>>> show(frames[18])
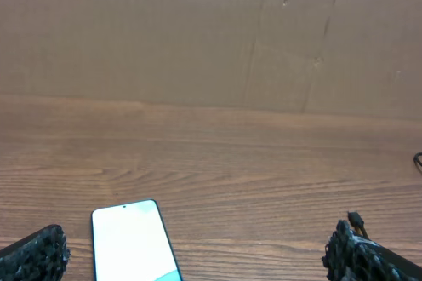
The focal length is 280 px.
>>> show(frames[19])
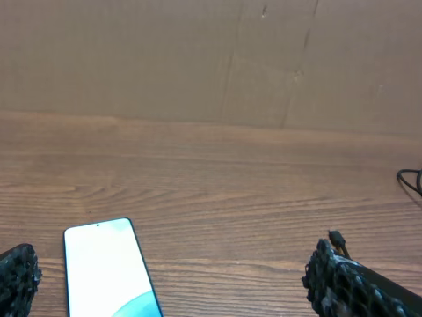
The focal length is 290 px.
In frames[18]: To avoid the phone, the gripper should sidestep right.
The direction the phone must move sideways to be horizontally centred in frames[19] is right.
